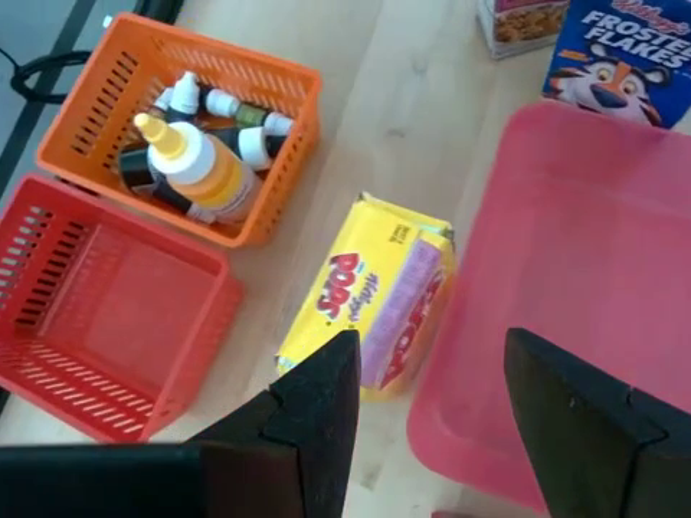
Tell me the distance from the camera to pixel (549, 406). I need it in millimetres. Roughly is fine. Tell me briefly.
The camera is 79 millimetres from pixel (549, 406).
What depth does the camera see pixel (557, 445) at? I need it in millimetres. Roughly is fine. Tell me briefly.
Roughly 76 millimetres.
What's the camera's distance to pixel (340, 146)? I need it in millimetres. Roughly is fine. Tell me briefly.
Roughly 318 millimetres.
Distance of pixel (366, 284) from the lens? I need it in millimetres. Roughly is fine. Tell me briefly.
Roughly 163 millimetres.
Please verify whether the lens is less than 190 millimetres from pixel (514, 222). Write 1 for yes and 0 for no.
0
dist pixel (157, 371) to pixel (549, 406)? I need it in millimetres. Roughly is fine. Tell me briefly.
I get 282 millimetres.
